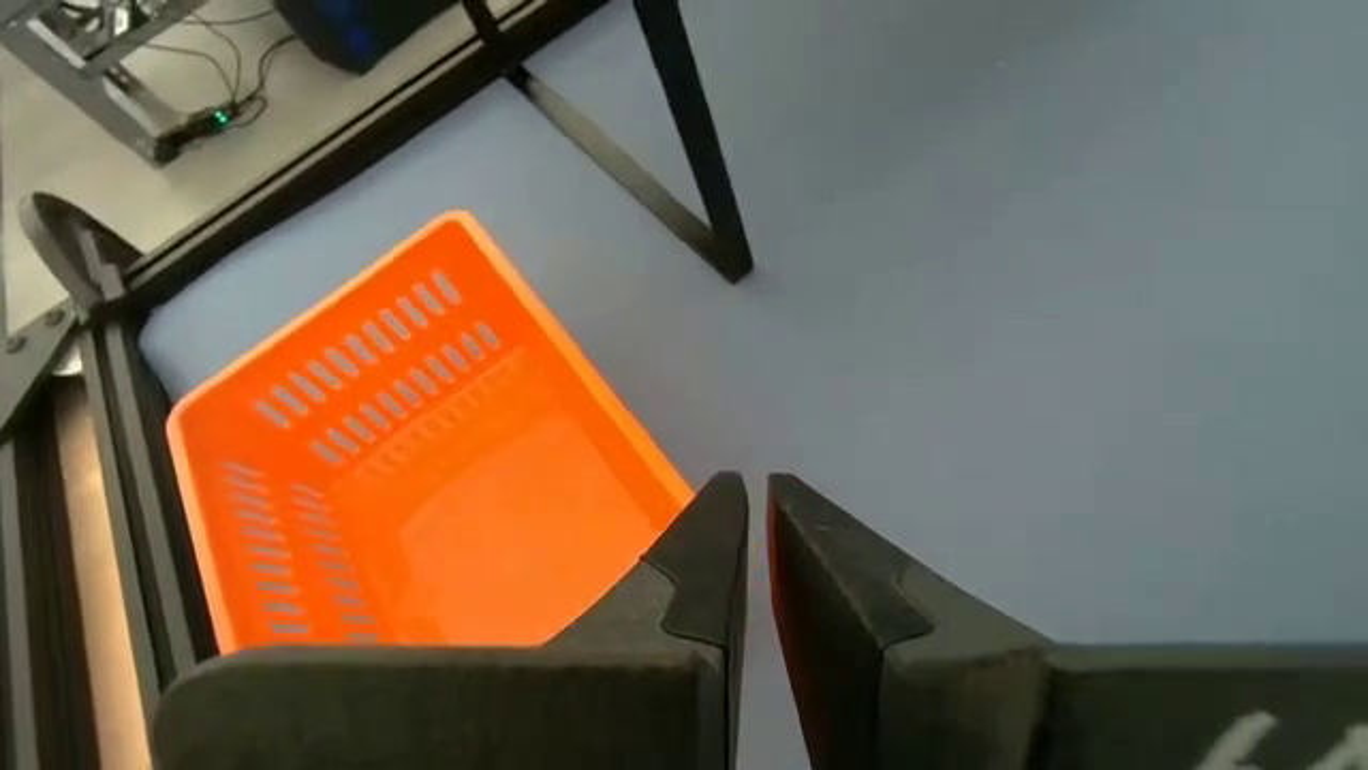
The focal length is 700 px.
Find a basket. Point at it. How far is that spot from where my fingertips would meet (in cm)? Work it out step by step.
Where the fingertips would meet: pixel (753, 512), depth ≈ 11.0 cm
Basket: pixel (434, 488), depth ≈ 24.0 cm
Ahead = object depth − fingertip depth = 24.0 − 11.0 = 13.0 cm
Right of the fingertips ≈ -9.8 cm
Down from the fingertips ≈ 1.5 cm
Distance = √(ahead² + right² + down²) = √(13.0² + (-9.8)² + 1.5²) = 16.3 cm
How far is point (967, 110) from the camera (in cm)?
26.6
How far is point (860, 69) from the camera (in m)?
0.293
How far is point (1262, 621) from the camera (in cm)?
16.2
